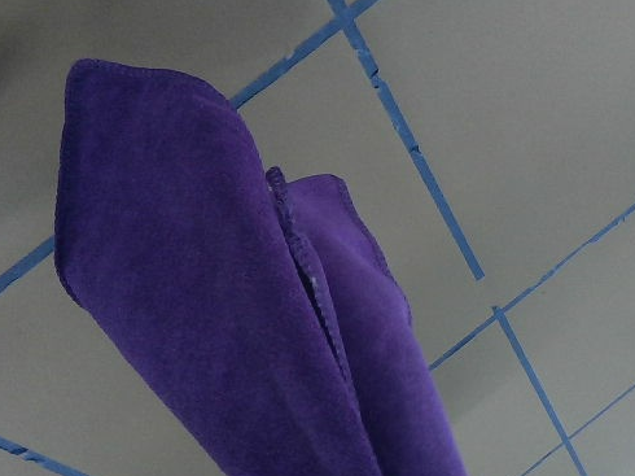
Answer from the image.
Question: Please tell me the depth of the towel at (x=261, y=375) as seen from the camera.
Answer: about 17.8 cm

Question: How much distance separates the camera from the surface at (x=500, y=82)?
Answer: about 49.2 cm

Question: How far away from the viewer does the surface at (x=58, y=140) sit?
Answer: about 37.1 cm

